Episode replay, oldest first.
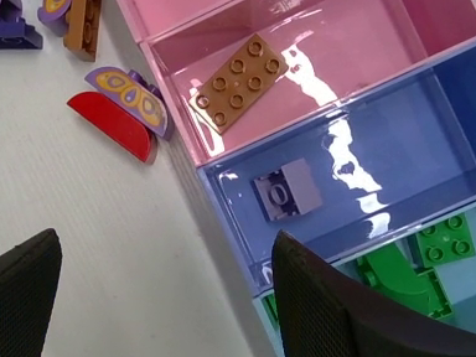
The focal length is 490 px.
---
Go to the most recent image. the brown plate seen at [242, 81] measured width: 32 millimetres
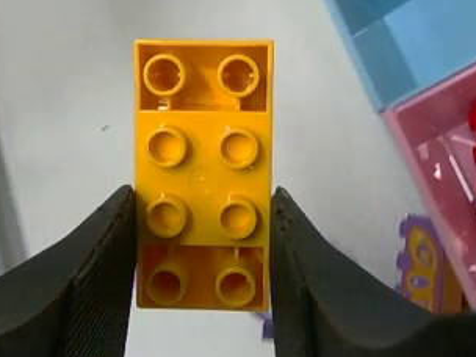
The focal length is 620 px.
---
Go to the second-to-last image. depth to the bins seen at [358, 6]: 318 millimetres
